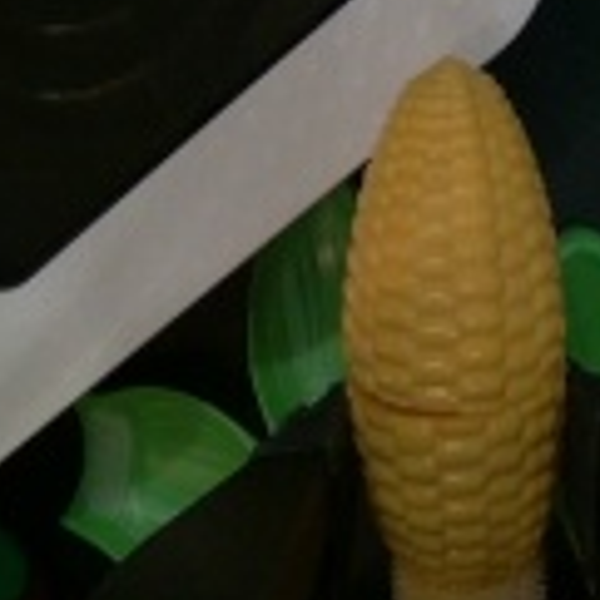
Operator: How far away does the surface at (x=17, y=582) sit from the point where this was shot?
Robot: Roughly 18.7 cm
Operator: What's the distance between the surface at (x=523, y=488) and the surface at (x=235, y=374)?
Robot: Roughly 8.8 cm
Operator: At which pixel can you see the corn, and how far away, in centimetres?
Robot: (x=453, y=329), 11.1 cm
